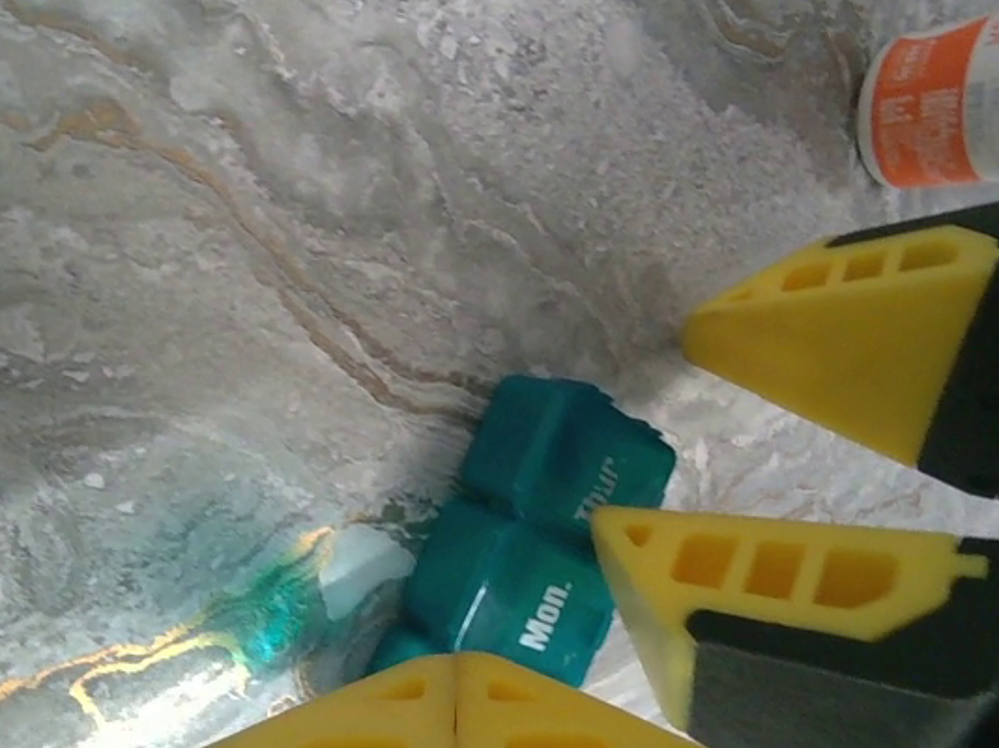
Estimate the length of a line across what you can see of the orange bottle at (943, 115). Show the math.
Actual size ~ 4.1 cm
Edges: (943, 30), (943, 184)
Size in the image = 184 - 30 = 154 px
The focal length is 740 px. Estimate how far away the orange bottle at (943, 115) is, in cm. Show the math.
Distance = focal length * actual size / size in the image = 740 * 4.1 / 154 = 19.7 cm
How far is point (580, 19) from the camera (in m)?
0.15
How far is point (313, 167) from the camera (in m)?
0.13
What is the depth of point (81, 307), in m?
0.11
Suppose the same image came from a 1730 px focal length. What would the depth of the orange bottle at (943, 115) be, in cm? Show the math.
Distance = focal length * actual size / size in the image = 1730 * 4.1 / 154 = 46.1 cm
